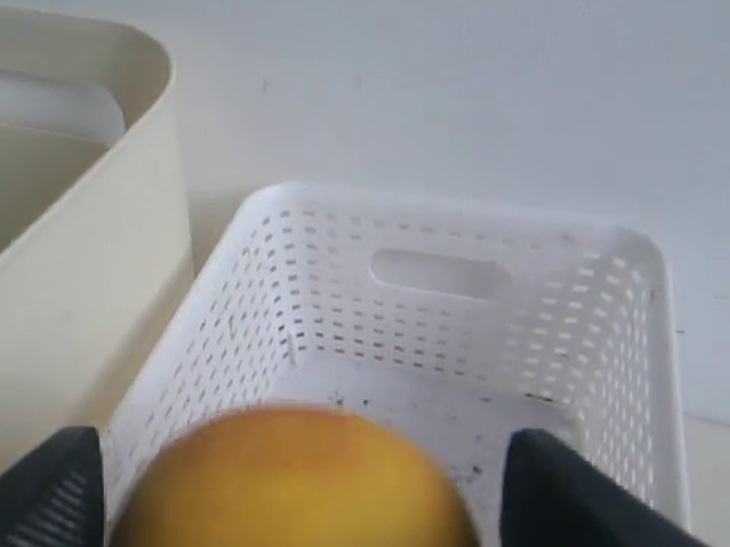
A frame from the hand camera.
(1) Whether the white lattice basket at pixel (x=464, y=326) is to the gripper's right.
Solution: Yes
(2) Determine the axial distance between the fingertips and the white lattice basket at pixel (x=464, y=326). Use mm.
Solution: 165 millimetres
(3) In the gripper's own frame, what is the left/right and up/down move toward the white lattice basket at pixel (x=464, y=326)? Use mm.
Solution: Right by 65 millimetres and down by 47 millimetres
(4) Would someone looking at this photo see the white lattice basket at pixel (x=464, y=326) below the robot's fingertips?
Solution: No
